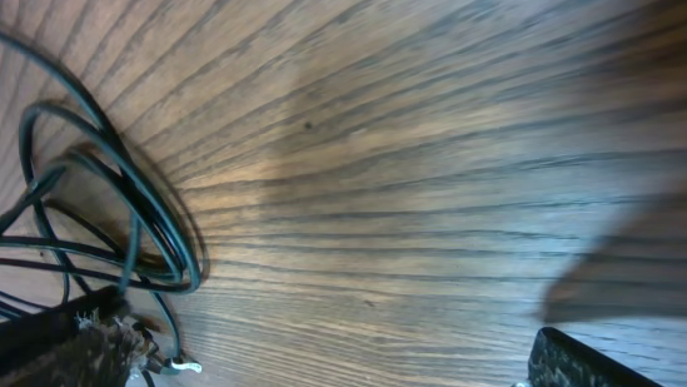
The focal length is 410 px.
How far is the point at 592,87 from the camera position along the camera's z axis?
0.069m

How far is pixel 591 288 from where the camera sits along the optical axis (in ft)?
0.295

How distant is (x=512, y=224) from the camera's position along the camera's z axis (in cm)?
9.1

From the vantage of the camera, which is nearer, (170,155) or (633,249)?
(633,249)

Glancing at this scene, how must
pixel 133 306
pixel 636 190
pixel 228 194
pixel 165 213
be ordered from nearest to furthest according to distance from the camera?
pixel 636 190 < pixel 228 194 < pixel 165 213 < pixel 133 306

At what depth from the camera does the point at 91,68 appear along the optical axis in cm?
13.6

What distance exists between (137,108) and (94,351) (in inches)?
3.36

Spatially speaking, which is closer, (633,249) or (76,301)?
(633,249)

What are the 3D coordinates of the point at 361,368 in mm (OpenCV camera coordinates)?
(7, 69, 159)

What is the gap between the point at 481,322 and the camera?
0.112m

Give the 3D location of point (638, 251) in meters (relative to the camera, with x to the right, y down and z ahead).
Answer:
(0.058, 0.011, 0.080)

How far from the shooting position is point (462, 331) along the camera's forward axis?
0.388 feet

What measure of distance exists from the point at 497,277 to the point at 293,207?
61 millimetres

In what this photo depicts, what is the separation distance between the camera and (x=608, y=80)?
67 mm

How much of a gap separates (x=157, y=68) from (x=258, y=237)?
0.063 m

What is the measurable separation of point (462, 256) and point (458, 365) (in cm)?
4.6

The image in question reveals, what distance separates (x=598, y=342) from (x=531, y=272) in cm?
2.4

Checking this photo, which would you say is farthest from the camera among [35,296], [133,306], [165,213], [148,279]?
[35,296]

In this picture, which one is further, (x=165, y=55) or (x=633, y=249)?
(x=165, y=55)

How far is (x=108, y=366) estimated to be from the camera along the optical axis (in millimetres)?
84

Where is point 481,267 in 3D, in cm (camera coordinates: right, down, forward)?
(3.4, 1.8, 10.2)

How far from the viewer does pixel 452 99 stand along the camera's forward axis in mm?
82

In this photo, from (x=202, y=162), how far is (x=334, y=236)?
52 mm
